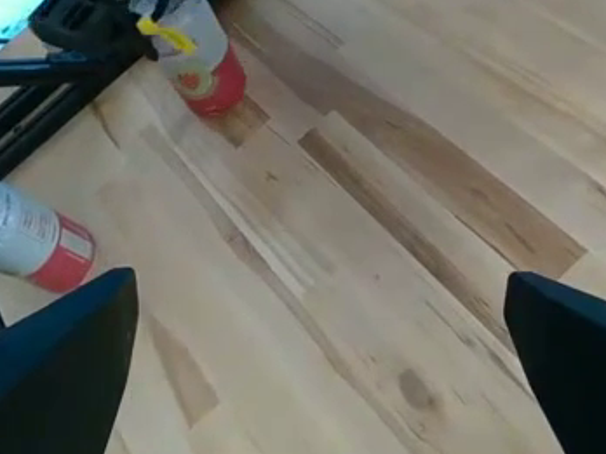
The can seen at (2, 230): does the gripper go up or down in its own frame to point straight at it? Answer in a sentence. For pointing at the can seen at (2, 230), the required vertical shift in the end effector's frame is down.
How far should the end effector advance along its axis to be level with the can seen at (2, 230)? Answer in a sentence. For the fingertips to be even with the can seen at (2, 230), the arm must advance 29.3 centimeters.
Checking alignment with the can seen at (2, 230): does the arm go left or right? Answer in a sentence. Aligning the TCP with the can seen at (2, 230) requires a shift to the left.
